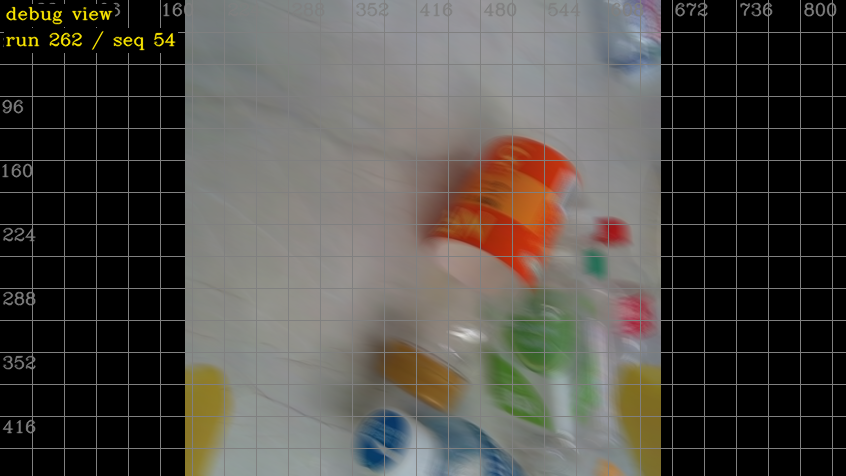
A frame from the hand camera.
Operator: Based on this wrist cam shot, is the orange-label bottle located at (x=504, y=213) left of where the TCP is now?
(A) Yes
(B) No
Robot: (B) No
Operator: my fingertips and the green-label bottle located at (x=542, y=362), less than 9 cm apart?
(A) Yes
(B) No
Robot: (B) No
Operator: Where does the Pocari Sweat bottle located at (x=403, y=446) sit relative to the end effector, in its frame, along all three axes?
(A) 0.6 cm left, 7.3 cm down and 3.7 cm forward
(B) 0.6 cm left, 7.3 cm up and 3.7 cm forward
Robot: (A) 0.6 cm left, 7.3 cm down and 3.7 cm forward
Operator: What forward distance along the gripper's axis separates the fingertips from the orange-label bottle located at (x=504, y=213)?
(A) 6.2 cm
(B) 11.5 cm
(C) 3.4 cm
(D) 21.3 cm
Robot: (B) 11.5 cm
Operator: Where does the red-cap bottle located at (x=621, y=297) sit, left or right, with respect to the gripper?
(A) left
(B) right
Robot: (B) right
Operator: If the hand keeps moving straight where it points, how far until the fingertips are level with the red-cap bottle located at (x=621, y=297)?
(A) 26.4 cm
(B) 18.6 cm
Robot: (B) 18.6 cm
